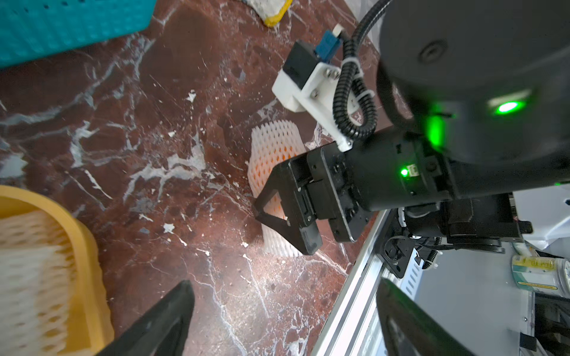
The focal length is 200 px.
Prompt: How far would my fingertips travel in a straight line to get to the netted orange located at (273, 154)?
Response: Roughly 13.4 centimetres.

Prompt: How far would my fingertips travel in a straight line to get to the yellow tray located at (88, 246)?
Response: Roughly 13.3 centimetres.

